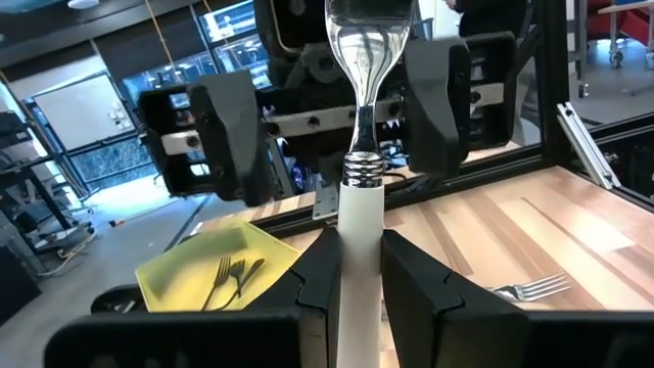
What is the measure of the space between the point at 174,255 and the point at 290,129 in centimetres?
49.9

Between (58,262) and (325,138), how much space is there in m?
3.96

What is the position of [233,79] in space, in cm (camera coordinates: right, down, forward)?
(-4.1, -4.6, 14.0)

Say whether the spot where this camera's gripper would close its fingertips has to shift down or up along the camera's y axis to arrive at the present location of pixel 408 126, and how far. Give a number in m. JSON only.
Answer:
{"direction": "up", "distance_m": 0.046}

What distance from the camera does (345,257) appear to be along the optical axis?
0.10 metres

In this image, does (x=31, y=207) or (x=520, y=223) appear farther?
(x=31, y=207)

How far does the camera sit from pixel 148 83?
166.75 inches

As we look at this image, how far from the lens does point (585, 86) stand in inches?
126.29

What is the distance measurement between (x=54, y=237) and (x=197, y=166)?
4.24 m

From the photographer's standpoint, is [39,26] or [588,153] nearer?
[588,153]

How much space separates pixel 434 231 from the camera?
501 mm

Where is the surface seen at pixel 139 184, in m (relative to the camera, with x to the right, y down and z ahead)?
(-2.687, -0.038, 4.631)

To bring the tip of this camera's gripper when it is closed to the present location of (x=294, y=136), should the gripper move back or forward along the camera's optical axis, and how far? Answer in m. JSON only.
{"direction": "forward", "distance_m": 0.059}

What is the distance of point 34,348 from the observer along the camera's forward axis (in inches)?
79.31

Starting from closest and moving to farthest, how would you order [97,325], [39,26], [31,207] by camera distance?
[97,325]
[31,207]
[39,26]

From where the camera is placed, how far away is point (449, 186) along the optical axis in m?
0.59

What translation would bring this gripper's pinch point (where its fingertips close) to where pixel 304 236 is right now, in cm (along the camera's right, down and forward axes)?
(-5.8, 7.1, 49.7)

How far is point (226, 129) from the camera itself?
117 millimetres

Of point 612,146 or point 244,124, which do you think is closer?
point 244,124

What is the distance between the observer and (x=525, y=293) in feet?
1.14

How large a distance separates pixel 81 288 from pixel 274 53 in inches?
124.78

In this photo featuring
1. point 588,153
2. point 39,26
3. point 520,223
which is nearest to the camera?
point 520,223

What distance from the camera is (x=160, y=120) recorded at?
158 millimetres

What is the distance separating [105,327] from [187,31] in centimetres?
477.4

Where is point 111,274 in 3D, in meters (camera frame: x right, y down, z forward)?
(-1.741, 0.695, 2.613)

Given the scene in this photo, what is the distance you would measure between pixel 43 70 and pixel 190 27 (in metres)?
1.97

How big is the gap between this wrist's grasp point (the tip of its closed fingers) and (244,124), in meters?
0.06
